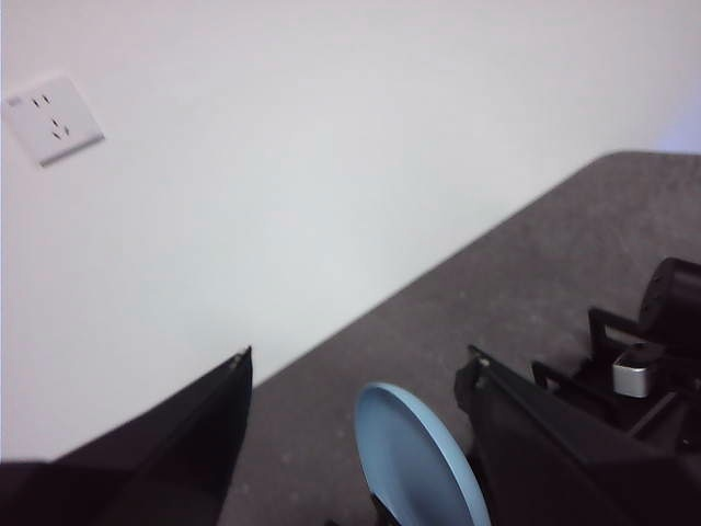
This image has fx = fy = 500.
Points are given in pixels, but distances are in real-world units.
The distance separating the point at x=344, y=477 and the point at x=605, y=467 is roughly 0.604 m.
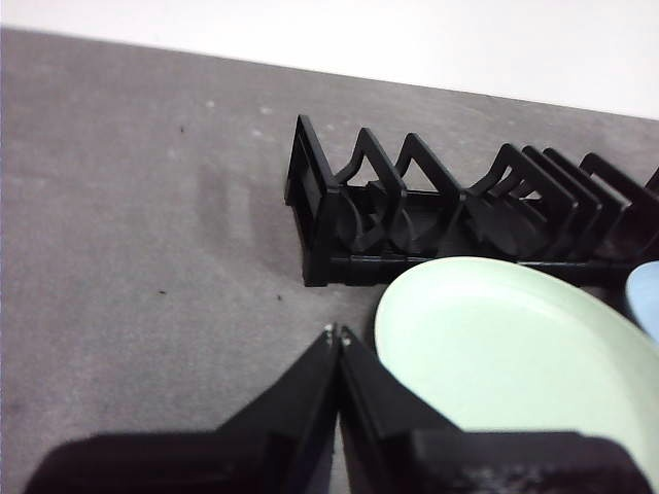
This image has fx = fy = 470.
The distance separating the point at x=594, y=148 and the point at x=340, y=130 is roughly 0.405 m.
